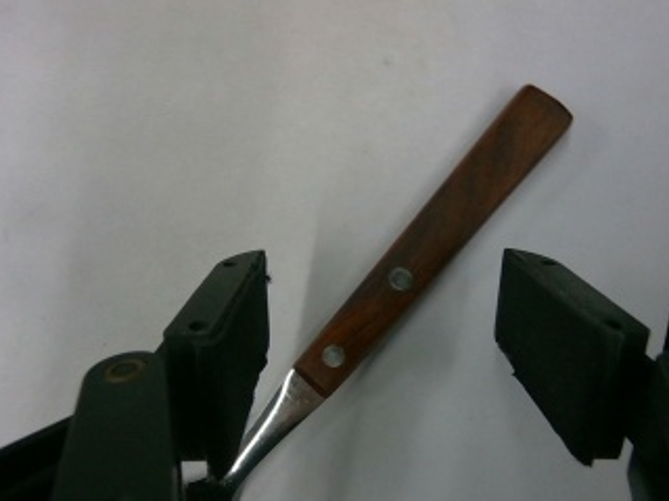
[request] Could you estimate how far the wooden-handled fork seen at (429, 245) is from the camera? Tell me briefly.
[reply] Roughly 118 millimetres from the viewpoint.
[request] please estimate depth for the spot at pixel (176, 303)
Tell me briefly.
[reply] Estimated at 135 millimetres.
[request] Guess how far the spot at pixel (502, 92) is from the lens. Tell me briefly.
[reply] 124 millimetres from the camera.
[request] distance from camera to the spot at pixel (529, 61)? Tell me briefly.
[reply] Roughly 124 millimetres from the viewpoint.
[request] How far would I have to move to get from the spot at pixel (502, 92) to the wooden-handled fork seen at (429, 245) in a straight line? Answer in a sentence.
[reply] They're about 48 millimetres apart.
